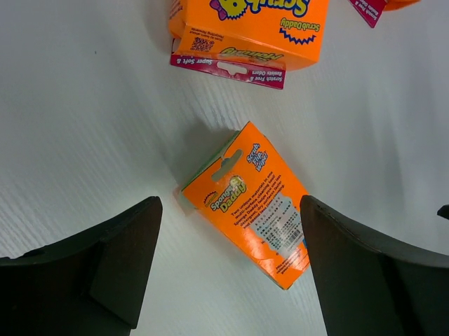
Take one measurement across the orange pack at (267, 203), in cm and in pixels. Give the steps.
Physical size ≈ 6.6 cm
Opposite edges: (232, 241), (295, 176)
Apparent size = √((295 − 232)² + (241 − 176)²) = 91 px
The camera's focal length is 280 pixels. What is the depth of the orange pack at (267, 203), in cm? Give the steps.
Distance = focal length × physical size ÷ apparent size = 280 × 6.6 ÷ 91 = 20.3 cm
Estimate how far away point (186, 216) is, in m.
0.23
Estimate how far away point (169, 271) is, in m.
0.23
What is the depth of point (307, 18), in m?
0.19
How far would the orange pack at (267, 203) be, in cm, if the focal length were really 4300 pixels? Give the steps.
Distance = focal length × physical size ÷ apparent size = 4300 × 6.6 ÷ 91 = 311.9 cm
